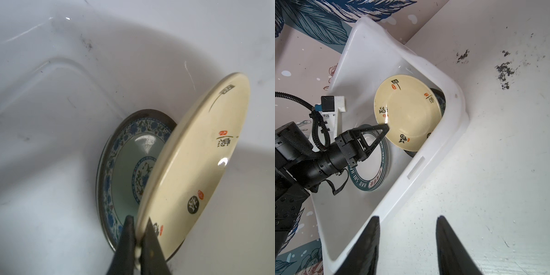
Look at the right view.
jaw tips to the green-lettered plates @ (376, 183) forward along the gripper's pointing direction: 0.255 m.
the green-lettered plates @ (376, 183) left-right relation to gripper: Left.
